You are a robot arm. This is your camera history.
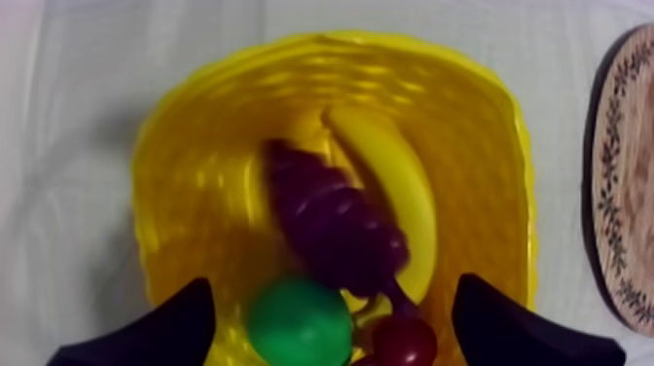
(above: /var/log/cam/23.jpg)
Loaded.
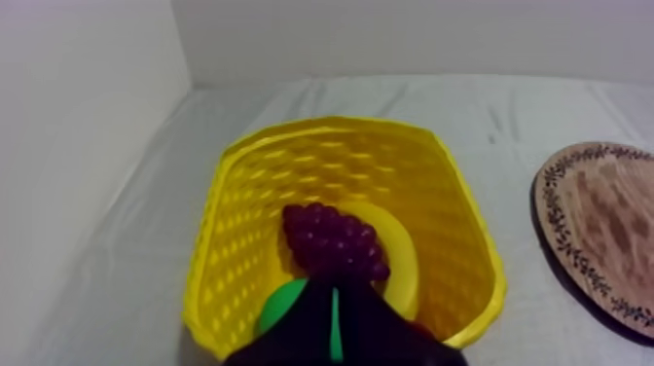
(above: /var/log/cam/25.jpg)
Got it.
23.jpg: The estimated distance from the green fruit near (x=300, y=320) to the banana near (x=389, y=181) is 4.1 inches.
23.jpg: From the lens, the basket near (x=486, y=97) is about 7.0 inches away.
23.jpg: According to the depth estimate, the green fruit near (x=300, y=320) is 8.6 inches from the camera.
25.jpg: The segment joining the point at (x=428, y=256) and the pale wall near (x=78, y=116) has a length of 18.0 inches.
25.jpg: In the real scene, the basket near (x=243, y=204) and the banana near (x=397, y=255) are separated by 5.7 inches, point to point.
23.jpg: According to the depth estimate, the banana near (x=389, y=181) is 9.4 inches from the camera.
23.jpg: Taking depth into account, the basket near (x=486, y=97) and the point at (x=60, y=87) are 14.6 inches apart.
